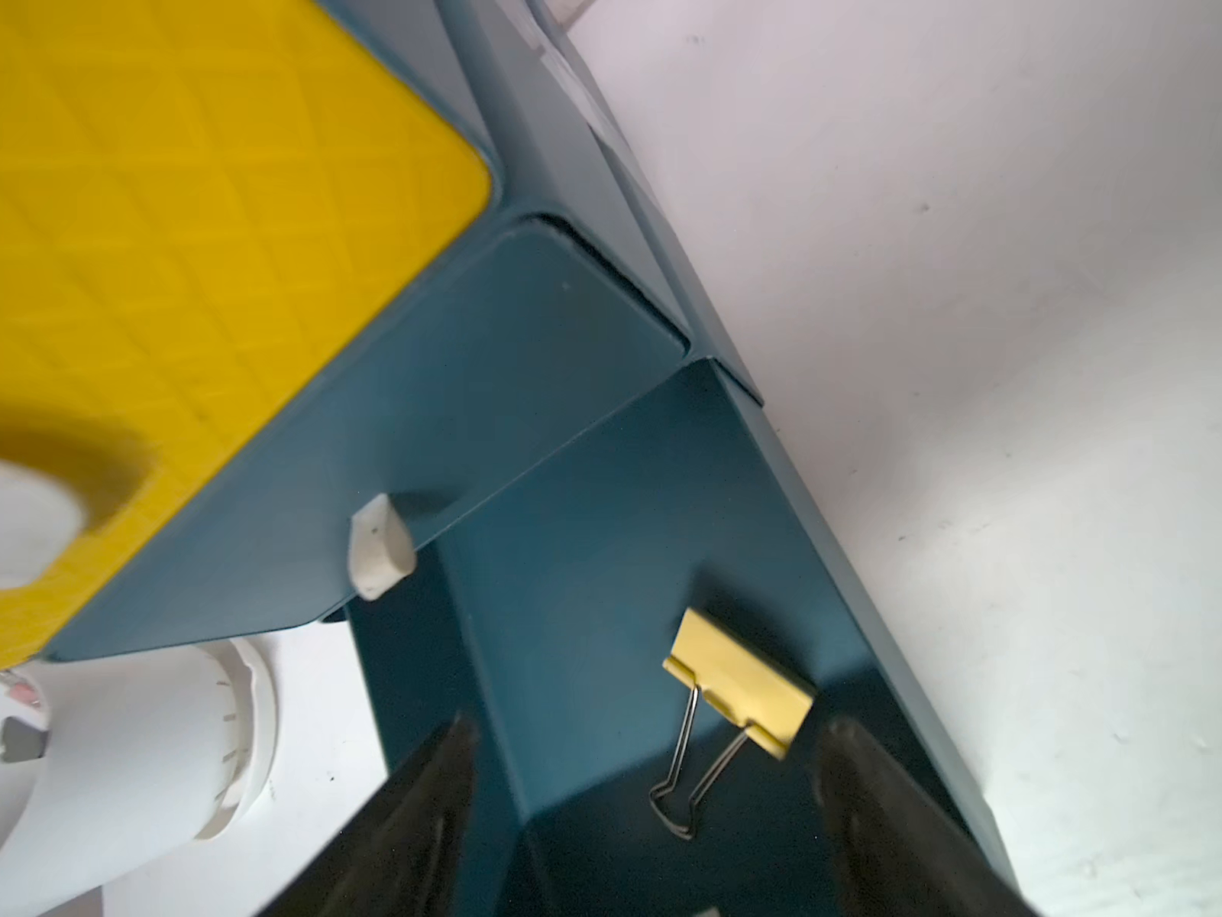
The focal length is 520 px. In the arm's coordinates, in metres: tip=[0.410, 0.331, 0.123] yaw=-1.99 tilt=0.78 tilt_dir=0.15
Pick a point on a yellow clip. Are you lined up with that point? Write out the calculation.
Yellow clip: at (758, 698)
Spot straight below the gripper: (777, 654)
Gap right in the image ≈ -0.006 m
Gap up in the image ≈ -0.015 m
Image right, in the arm's axes = (cos(yaw), sin(yaw)) = (cos(-1.99), sin(-1.99)) = (-0.407, -0.913)
Image up, in the arm's axes = (-sin(yaw), cos(yaw)) = (0.913, -0.407)
Move = gap right · image right + gap up · image up = -0.006 · (-0.407, -0.913) + (-0.015) · (0.913, -0.407) = (-0.011, 0.012) m
New position = tip + move = (0.410, 0.331) + (-0.011, 0.012) = (0.399, 0.343) m
Length of the move = √((-0.011)² + 0.012²) = 0.016 m
Lined up (within 0.02 m)? 0.016 < 0.02, so yes
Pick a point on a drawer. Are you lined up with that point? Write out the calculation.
Drawer: at (519, 341)
Spot straight below the gripper: (777, 654)
Gap right in the image ≈ -0.021 m
Gap up in the image ≈ 0.073 m
Image right, in the arm's axes = (cos(yaw), sin(yaw)) = (cos(-1.99), sin(-1.99)) = (-0.407, -0.913)
Image up, in the arm's axes = (-sin(yaw), cos(yaw)) = (0.913, -0.407)
Move = gap right · image right + gap up · image up = -0.021 · (-0.407, -0.913) + 0.073 · (0.913, -0.407) = (0.075, -0.011) m
New position = tip + move = (0.410, 0.331) + (0.075, -0.011) = (0.485, 0.320) m
Length of the move = √(0.075² + (-0.011)²) = 0.076 m
Lined up (within 0.02 m)? 0.076 ≥ 0.02, so no
